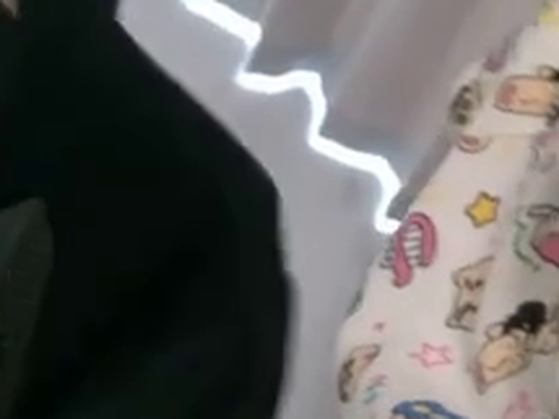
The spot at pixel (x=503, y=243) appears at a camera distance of 52.5 centimetres.
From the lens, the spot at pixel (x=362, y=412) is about 52.3 centimetres away.
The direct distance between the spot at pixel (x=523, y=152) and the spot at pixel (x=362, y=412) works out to 20.3 centimetres.
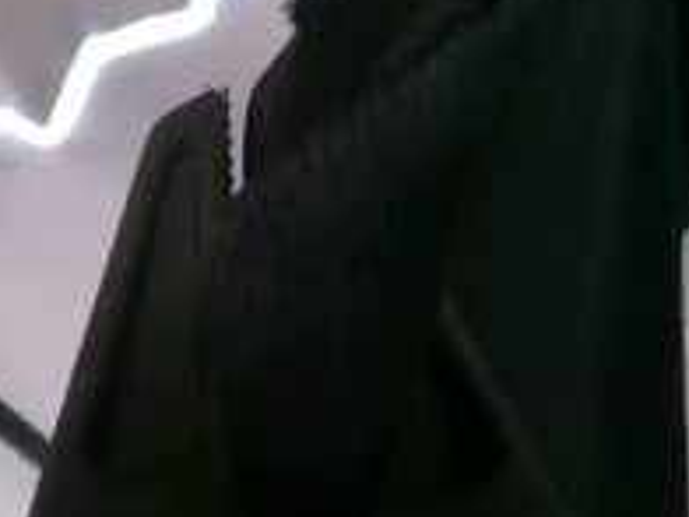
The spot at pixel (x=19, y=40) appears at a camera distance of 137.7 centimetres.
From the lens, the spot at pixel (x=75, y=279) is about 140.6 centimetres away.
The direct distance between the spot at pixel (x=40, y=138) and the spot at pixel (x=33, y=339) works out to 28.8 centimetres.
